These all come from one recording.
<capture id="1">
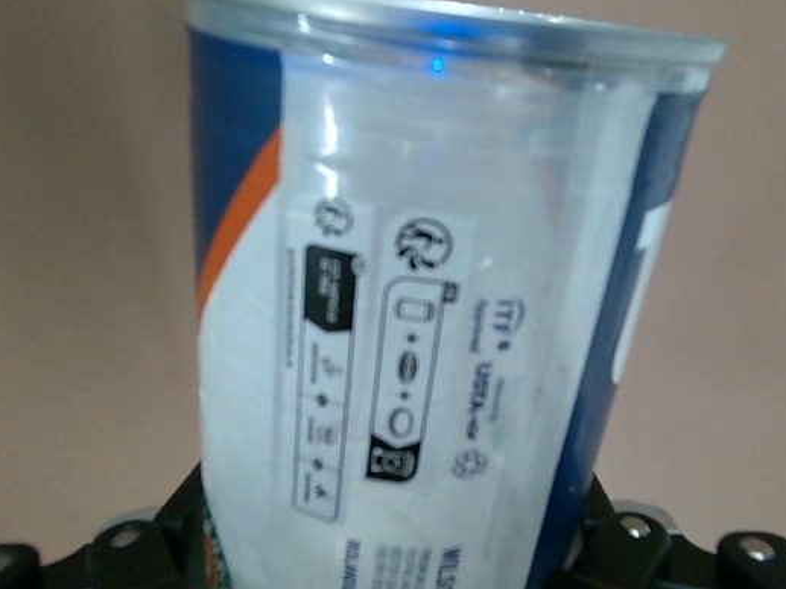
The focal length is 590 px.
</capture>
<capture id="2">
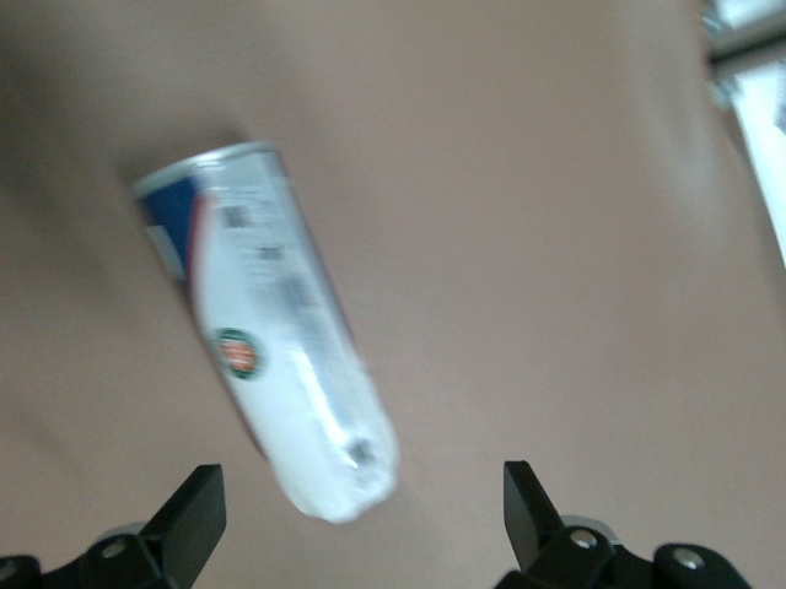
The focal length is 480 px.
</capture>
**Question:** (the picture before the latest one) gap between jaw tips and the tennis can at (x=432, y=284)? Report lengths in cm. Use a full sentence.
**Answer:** Measured at the fingertips, my distance to the tennis can at (x=432, y=284) is 10.3 cm.

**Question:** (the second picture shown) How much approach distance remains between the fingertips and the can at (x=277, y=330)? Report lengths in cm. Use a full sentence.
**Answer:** Counting only the direction the gripper points, the can at (x=277, y=330) is ahead of the jaw tips by 8.8 cm.

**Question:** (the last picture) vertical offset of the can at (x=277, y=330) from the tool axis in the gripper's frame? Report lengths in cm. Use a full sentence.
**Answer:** In the gripper's frame, the can at (x=277, y=330) sits relative to its pointing line, up or down, at 3.2 cm up.

